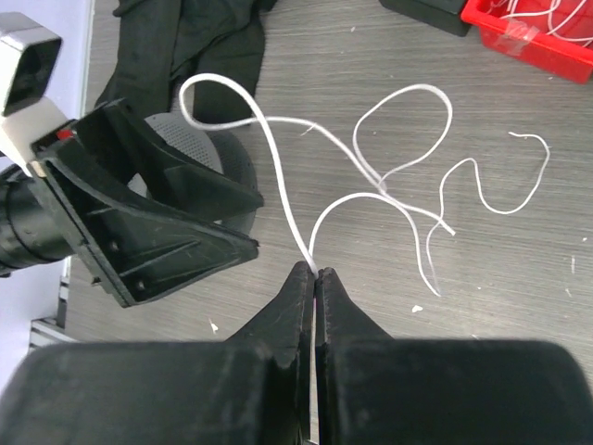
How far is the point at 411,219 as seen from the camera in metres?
0.423

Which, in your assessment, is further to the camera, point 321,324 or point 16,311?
point 16,311

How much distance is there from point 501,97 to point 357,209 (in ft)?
0.611

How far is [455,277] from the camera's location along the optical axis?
40.2cm

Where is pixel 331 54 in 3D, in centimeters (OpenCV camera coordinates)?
(4.1, -19.7, 47.0)

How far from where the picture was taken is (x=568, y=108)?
1.155 ft

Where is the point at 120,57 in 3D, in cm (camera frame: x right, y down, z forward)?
(-27.0, -25.4, 63.7)

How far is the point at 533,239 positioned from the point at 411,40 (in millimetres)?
242

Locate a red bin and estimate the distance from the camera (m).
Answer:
(575,46), 0.284 m

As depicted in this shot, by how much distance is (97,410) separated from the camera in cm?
3.2

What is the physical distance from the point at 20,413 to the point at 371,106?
0.452 m

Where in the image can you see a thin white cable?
(379,186)

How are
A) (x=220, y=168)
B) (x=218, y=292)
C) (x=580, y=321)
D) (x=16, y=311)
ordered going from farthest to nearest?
1. (x=16, y=311)
2. (x=218, y=292)
3. (x=220, y=168)
4. (x=580, y=321)

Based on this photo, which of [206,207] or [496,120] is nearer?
[206,207]

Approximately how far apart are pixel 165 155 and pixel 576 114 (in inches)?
14.08

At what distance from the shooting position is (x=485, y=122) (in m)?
0.387

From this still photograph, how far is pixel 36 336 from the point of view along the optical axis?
756 mm

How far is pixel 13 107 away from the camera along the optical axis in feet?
0.709

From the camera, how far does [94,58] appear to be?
680mm
